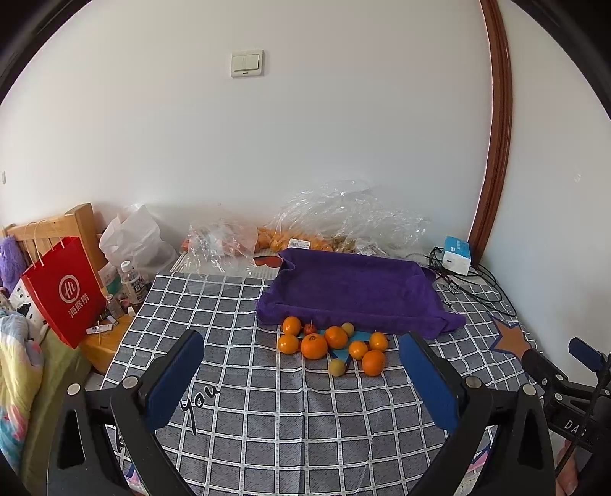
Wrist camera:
Prompt: please estimate depth for the spot at (x=325, y=384)
Reply in plain English.
Response: Looks like 31.3 centimetres.

Prompt: Where along the depth axis is the spot at (x=141, y=385), counting from the camera? Reply in plain English.
Response: Close to 6.0 centimetres.

Prompt: Given 70 centimetres, is the spot at (x=140, y=339) nearer the camera than that? Write 1 for yes and 0 for no.
Response: 1

Prompt: I want to know how far the spot at (x=466, y=240) is from the camera. Reply in plain English.
Response: I'd say 71.6 centimetres.

